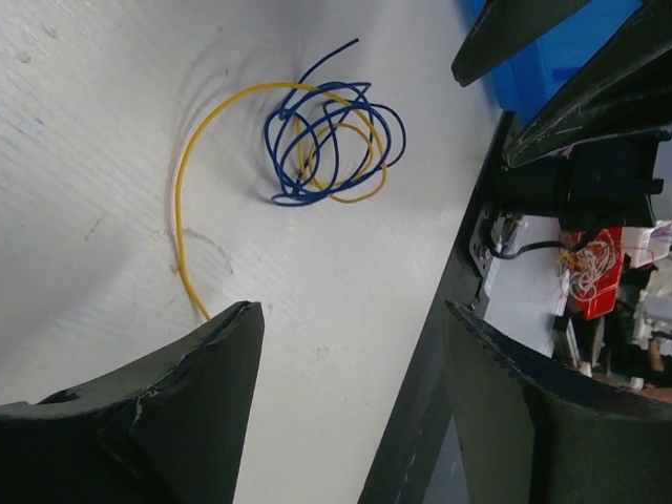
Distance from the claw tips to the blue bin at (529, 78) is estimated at 34cm.
